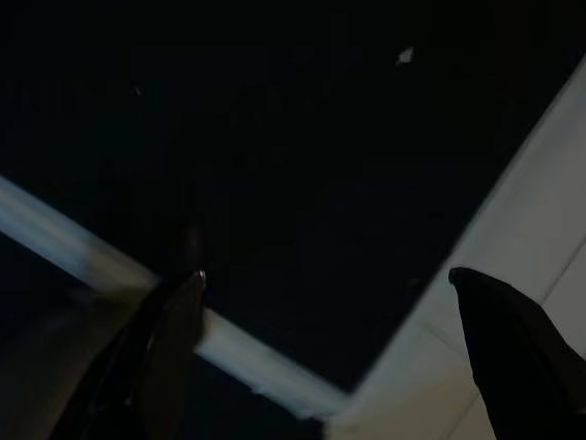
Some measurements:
**Does the camera see the spot at pixel (125,349) at a greater distance than the spot at pixel (505,183)? Reply YES or NO.**
NO

**Can you estimate how far the spot at pixel (105,376) is from the spot at pixel (555,384) (cm)? Answer in a sentence.**
The distance of the spot at pixel (555,384) from the spot at pixel (105,376) is about 7.4 cm.

**How far is the spot at pixel (105,376) from where the picture was taken (cm)? Answer in a sentence.**
The camera sees the spot at pixel (105,376) at a depth of 6.9 cm.

**Give the depth of the spot at pixel (555,384) relative to the camera. (Unit: cm) Answer in a sentence.**
The camera sees the spot at pixel (555,384) at a depth of 6.9 cm.

**Depth ordering question: the spot at pixel (267,389) in front of the spot at pixel (169,427) relative to the camera? Reply YES or NO.**
NO

**At what distance from the camera does the spot at pixel (138,402) appear (cm)? Answer in a sentence.**
The camera is separated from the spot at pixel (138,402) by 6.9 cm.

